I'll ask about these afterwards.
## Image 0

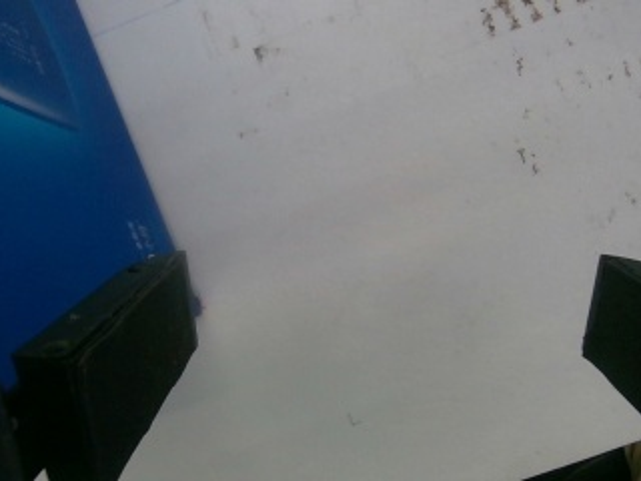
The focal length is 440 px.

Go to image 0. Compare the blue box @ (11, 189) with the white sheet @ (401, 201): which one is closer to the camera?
blue box
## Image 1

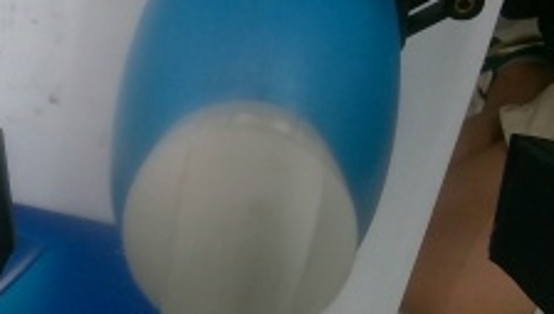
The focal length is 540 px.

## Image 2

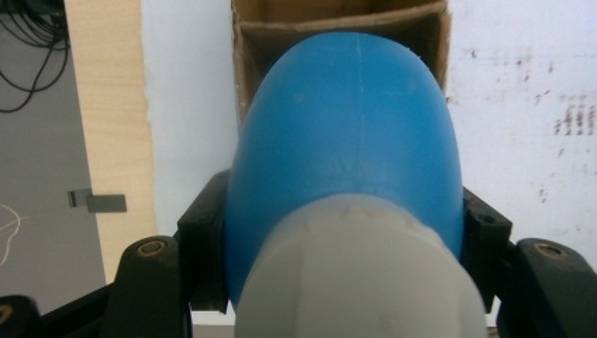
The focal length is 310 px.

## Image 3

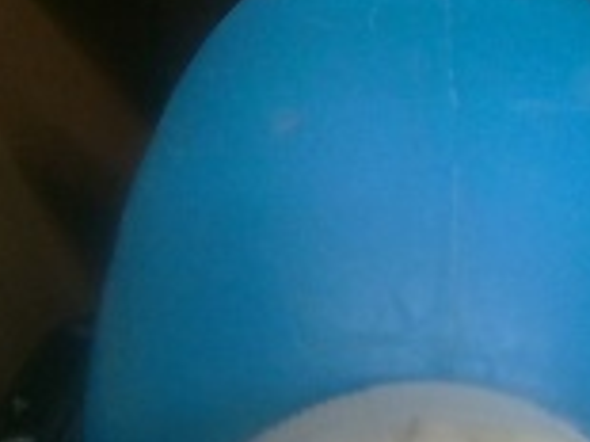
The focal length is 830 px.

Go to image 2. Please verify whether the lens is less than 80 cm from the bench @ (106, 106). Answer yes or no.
yes
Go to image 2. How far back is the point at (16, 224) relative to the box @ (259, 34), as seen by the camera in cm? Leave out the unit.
93.6
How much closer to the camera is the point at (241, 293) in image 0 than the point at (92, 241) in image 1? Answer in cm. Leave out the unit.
10.3
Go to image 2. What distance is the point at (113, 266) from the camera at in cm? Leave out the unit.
37.0
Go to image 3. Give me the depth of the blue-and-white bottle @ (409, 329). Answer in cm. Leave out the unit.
6.9
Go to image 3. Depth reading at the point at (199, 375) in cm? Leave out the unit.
7.1
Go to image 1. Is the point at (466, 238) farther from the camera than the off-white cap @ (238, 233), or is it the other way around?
point at (466, 238)
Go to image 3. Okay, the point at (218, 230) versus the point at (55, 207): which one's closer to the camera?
point at (218, 230)
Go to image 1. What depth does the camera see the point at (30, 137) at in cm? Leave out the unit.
34.6
